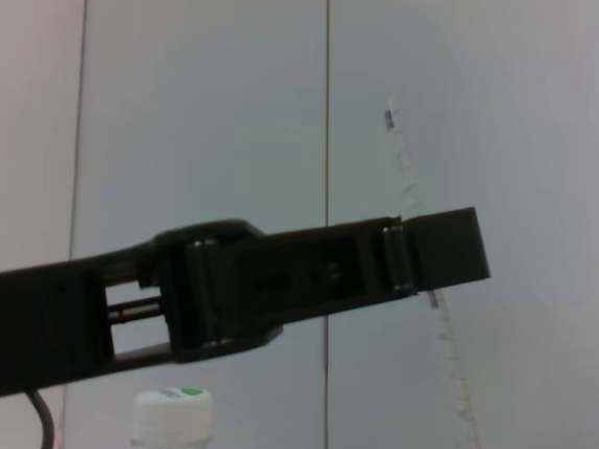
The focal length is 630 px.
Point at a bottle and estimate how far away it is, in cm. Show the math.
Position in the image: (171, 417)
Endpoints: (133, 424), (212, 424)
Span in the image = 212 - 133 = 79 px
Real span ≈ 3.1 cm
Depth = focal length × real span / span in the image = 630 × 3.1 / 79 = 24.7 cm
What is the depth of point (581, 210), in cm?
43.0
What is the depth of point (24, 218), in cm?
75.8
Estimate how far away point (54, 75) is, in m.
0.81
